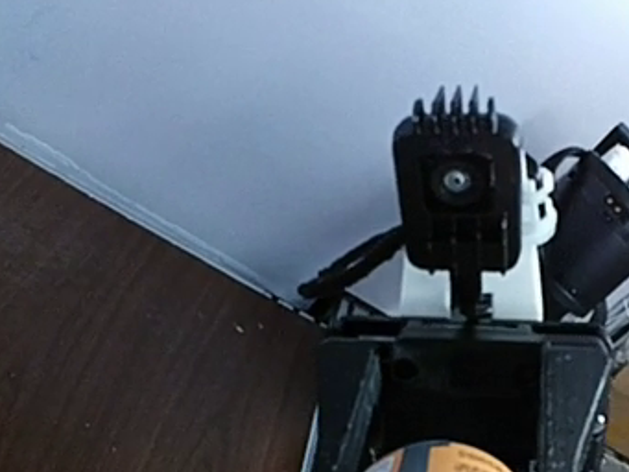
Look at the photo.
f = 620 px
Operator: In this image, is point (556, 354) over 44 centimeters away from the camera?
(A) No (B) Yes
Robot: (A)
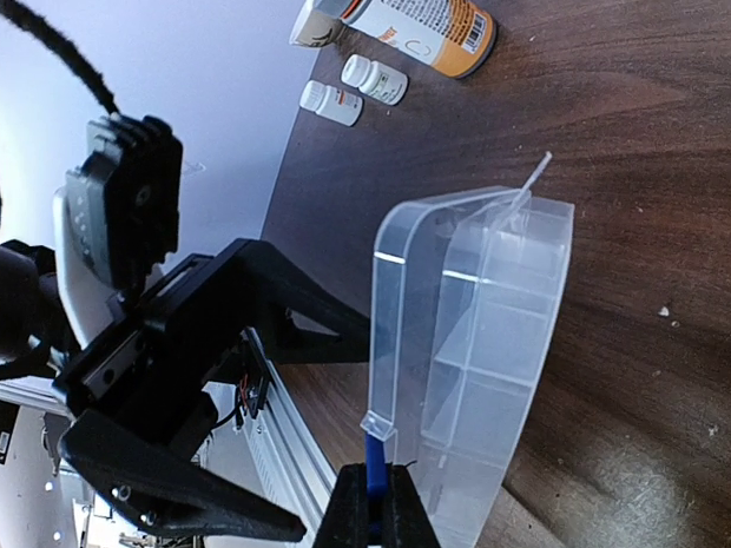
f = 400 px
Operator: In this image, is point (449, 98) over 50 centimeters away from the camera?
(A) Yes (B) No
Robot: (B)
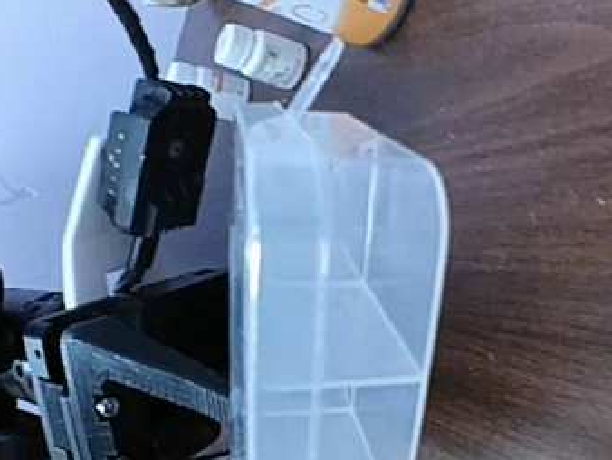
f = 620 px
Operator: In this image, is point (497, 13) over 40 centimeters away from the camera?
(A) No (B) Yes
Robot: (A)
